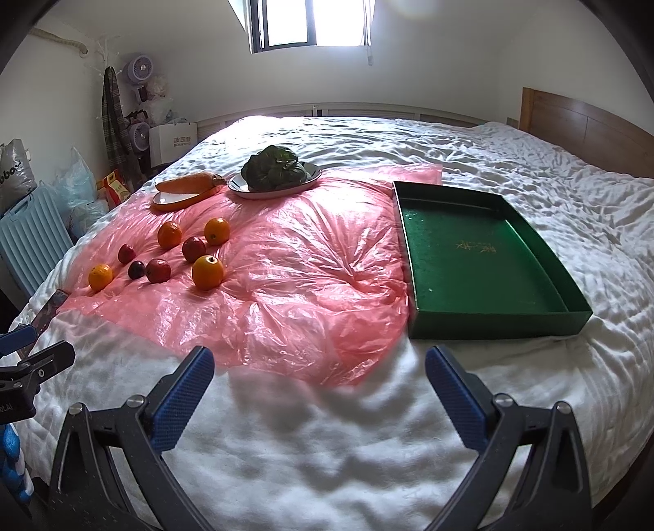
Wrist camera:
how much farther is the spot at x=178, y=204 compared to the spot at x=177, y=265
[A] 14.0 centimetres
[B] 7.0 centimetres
A
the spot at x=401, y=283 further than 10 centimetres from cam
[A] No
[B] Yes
B
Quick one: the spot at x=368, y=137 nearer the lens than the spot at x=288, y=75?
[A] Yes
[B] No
A
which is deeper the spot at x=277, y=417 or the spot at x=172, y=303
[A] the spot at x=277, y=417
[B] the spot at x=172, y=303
B
